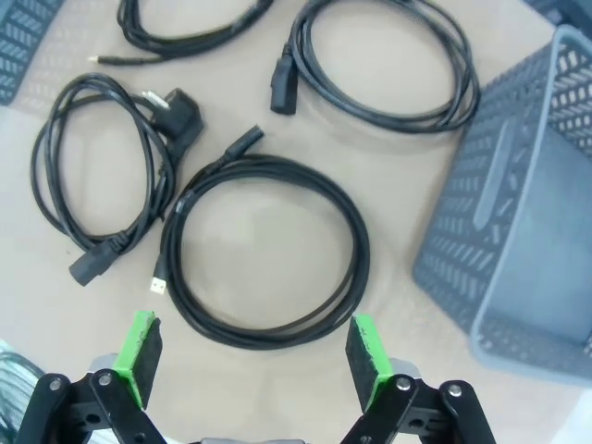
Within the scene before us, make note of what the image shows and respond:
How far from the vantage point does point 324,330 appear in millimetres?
272

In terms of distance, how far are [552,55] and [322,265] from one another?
230 mm

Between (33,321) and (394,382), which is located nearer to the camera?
(394,382)

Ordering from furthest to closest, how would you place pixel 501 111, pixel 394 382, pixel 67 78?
pixel 67 78, pixel 501 111, pixel 394 382

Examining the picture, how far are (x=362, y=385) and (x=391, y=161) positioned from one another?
0.200m

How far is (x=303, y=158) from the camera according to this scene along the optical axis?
0.865 feet

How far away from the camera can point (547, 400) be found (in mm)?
301

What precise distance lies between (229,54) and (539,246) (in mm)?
340

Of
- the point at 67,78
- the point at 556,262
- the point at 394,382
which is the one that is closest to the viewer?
the point at 394,382

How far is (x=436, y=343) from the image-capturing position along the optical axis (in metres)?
0.285

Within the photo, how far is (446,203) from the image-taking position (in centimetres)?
25.0

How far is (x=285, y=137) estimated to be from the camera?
261mm

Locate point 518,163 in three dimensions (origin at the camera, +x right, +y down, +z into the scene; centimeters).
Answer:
(12.3, -3.8, 15.7)

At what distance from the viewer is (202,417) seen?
0.960 feet

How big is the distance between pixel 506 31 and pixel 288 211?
0.942ft

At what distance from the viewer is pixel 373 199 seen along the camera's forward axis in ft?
0.880

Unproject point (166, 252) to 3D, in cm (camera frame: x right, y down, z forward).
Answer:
(-10.5, 1.8, 25.6)

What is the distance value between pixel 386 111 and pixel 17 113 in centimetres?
37.2

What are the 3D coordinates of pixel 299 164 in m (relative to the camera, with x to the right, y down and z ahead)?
(0.001, -0.051, 0.253)

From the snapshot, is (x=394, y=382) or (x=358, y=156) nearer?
(x=394, y=382)

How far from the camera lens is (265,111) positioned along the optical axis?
0.259 meters

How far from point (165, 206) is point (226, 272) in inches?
2.92

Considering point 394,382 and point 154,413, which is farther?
point 154,413
